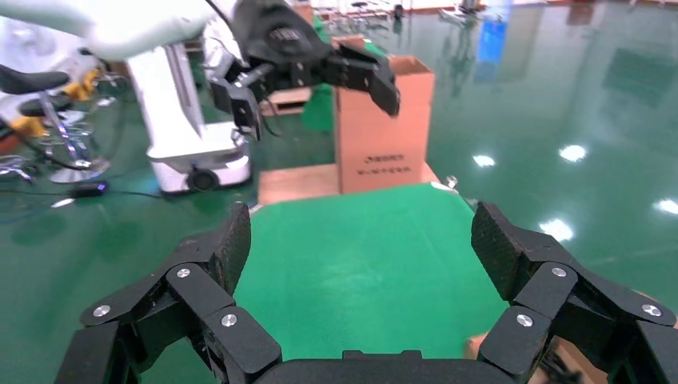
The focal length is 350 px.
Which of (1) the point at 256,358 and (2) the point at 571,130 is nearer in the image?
(1) the point at 256,358

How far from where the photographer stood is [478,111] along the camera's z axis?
1435 mm

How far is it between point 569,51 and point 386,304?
2.386 m

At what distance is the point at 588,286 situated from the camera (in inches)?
3.77

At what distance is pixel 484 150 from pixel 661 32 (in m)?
2.351

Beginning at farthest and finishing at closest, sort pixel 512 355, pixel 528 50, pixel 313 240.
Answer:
pixel 528 50 > pixel 313 240 > pixel 512 355

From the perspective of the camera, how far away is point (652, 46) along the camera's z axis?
7.029 ft

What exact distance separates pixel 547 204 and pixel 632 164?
0.405 m

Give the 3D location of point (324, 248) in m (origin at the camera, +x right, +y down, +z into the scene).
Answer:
(-0.029, 0.088, 0.587)

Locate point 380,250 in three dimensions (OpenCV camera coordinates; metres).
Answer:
(0.064, 0.091, 0.579)

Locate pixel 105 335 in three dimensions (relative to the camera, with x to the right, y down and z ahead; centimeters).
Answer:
(-5.3, 3.1, 7.8)

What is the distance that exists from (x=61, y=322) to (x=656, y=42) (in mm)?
3205

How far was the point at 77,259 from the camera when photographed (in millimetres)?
790

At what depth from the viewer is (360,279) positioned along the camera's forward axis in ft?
1.735

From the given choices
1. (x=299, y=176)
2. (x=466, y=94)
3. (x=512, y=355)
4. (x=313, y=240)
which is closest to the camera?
(x=512, y=355)

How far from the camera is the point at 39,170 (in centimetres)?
113.2

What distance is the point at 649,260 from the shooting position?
0.728 m

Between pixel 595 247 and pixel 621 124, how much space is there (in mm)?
828

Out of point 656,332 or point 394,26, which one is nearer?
point 656,332

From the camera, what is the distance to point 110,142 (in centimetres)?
130.5

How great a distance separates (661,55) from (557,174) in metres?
1.757

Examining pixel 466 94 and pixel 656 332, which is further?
pixel 466 94

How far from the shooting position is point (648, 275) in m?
0.696
